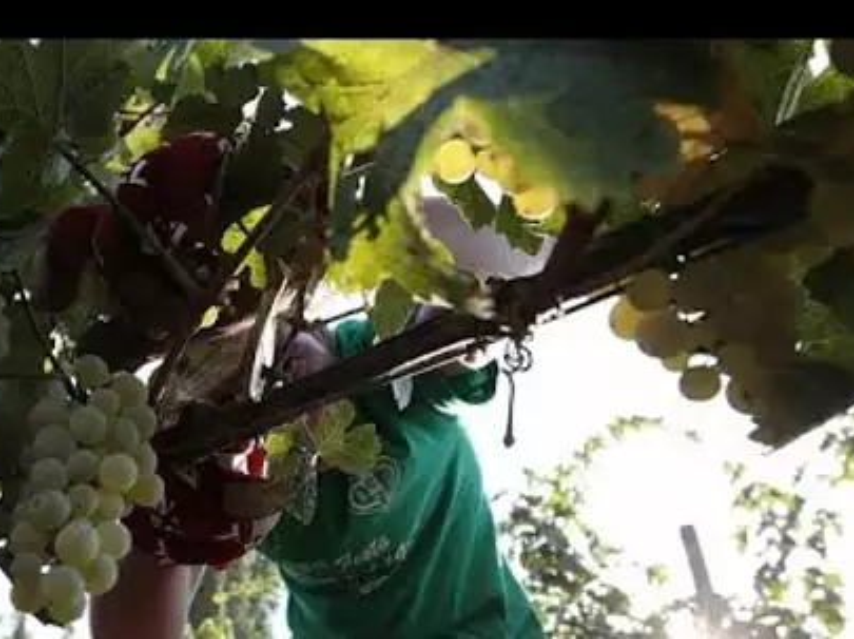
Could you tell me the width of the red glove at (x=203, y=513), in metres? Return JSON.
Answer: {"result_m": 0.10}
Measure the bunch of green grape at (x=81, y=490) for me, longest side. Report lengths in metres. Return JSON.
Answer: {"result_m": 0.16}
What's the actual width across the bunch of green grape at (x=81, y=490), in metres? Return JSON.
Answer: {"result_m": 0.08}
